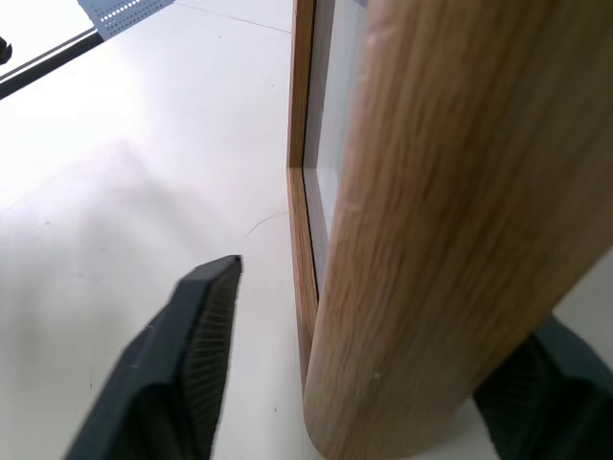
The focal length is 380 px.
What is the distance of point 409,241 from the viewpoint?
5.5 centimetres

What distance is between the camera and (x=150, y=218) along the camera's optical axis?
248 mm

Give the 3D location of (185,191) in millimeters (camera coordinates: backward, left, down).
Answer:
(-258, 79, -26)

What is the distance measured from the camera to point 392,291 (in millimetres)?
59

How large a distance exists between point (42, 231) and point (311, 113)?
0.23m

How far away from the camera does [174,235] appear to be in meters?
0.23

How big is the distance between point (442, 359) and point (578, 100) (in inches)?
1.76

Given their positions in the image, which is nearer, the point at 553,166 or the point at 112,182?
the point at 553,166

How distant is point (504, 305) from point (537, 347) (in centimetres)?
1.1

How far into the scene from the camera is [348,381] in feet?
0.25

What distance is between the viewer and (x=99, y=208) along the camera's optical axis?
273mm

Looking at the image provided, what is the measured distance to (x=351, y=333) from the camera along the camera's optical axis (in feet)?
0.22

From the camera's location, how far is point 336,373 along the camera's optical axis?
0.08m

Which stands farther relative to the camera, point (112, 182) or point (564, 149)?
point (112, 182)

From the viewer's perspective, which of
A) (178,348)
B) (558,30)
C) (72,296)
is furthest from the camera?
(72,296)

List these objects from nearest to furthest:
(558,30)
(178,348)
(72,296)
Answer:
(558,30), (178,348), (72,296)

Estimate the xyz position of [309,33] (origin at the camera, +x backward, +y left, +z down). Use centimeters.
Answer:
(-17.2, -0.4, -9.0)

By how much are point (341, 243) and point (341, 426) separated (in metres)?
0.06

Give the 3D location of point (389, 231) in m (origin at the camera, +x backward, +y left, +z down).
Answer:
(-0.055, -0.013, 0.000)

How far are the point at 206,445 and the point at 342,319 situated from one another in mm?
34

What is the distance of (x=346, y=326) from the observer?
0.226 feet
